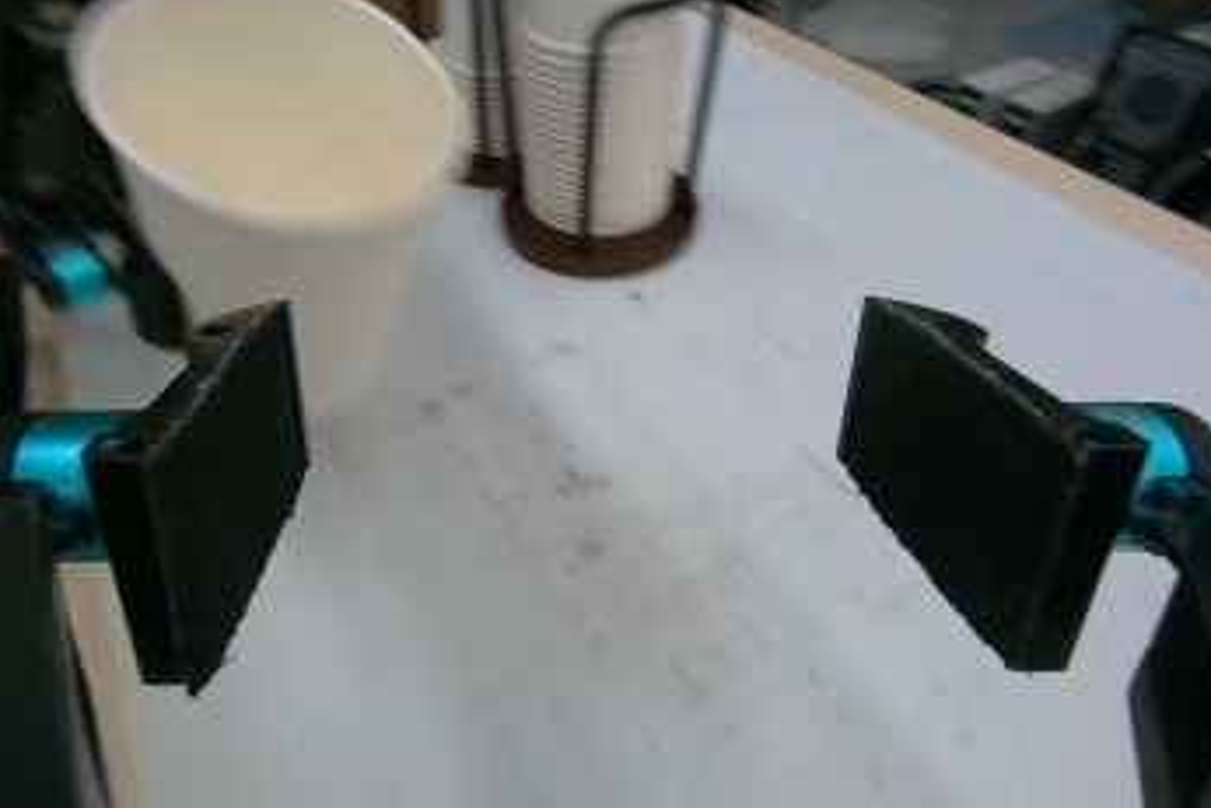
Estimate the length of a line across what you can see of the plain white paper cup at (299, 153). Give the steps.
Real span ≈ 7.6 cm
Edge pixels: (151, 246), (439, 66)
Span in pixels = √((439 − 151)² + (246 − 66)²) = 340 px
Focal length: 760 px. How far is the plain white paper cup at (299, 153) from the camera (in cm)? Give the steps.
Depth = focal length × real span / span in pixels = 760 × 7.6 / 340 = 17.0 cm
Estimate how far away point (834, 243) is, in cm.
39.8
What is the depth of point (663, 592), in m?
0.26
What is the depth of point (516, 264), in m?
0.40
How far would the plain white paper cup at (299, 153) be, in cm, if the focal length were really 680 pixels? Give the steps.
Depth = focal length × real span / span in pixels = 680 × 7.6 / 340 = 15.2 cm
